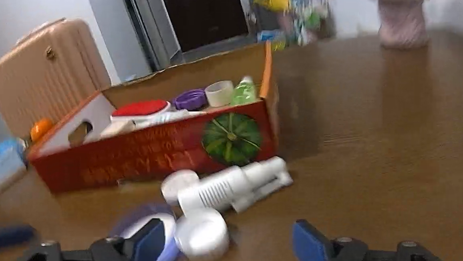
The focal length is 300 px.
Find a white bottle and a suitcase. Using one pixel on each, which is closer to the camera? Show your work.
White bottle: at (215, 191), depth: about 24.5 cm
Suitcase: at (53, 68), depth: about 56.5 cm
Compare the depths: 24.5 < 56.5
Answer: white bottle
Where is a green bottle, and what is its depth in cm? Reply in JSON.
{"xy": [244, 93], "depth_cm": 39.6}
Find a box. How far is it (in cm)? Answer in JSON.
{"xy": [71, 160], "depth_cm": 32.7}
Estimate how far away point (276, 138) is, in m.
0.318
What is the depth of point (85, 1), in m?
2.369
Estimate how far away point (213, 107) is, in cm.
45.8
